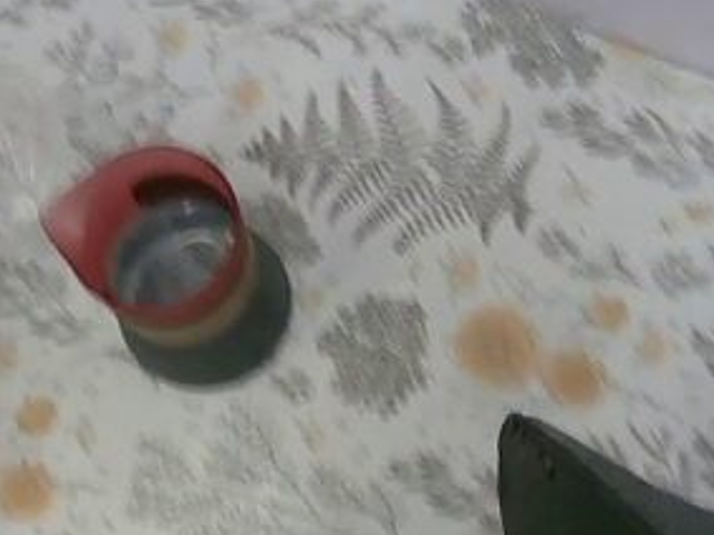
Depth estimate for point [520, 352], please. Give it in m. 0.504 metres
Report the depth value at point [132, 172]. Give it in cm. 41.9 centimetres
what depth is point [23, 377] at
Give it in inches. 20.0 inches
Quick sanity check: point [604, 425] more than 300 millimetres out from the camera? yes
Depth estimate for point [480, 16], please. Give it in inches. 22.0 inches
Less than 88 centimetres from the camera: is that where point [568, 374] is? yes
